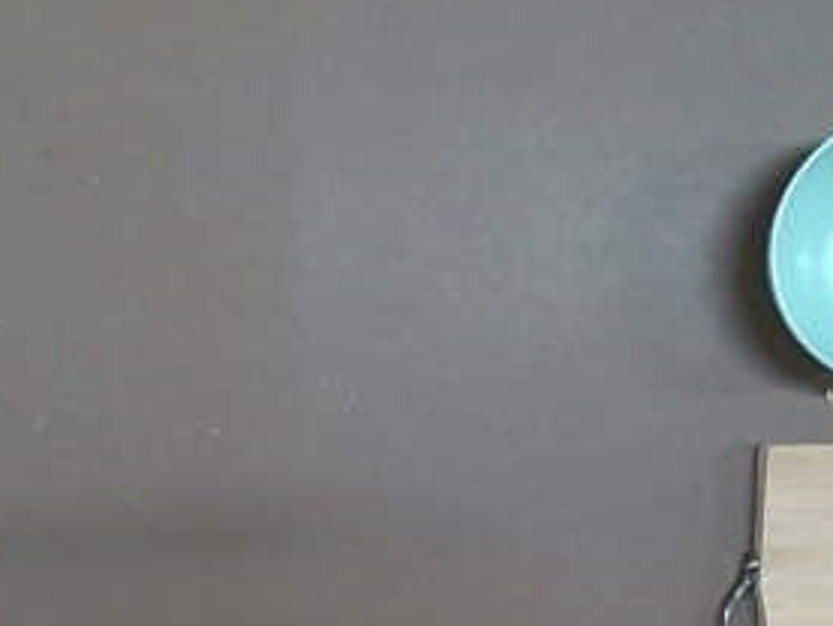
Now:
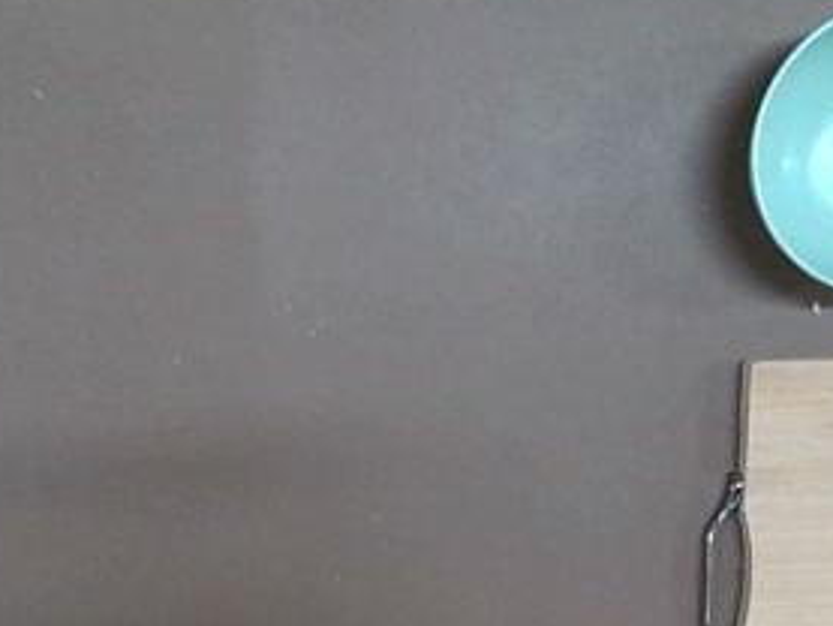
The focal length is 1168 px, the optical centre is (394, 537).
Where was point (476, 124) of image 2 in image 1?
[508, 216]
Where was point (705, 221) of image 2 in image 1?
[724, 311]
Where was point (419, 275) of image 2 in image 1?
[450, 356]
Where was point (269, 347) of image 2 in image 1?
[305, 422]
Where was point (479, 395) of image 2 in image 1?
[505, 472]
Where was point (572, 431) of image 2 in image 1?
[595, 509]
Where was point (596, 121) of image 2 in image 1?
[622, 216]
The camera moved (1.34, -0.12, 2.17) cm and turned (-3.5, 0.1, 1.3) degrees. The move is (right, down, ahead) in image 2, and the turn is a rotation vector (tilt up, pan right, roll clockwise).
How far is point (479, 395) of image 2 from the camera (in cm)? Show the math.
Same point in image 1: (505, 472)
Lens distortion: small
With the camera's turn undone = (505, 472) rotated by (3.5, -0.1, -1.3) degrees = (501, 398)
Parallax in x = 501 - 479 = 22 px
Pixels from centre = 501 - 394 = 107 px
Depth = (focal length * move right - pixels from centre * move ahead) / parallax = (1168 * 1.34 - 107 * 2.17) / 22 = (1565.12 - 232.19) / 22 = 1332.93 / 22 = 60.6 cm
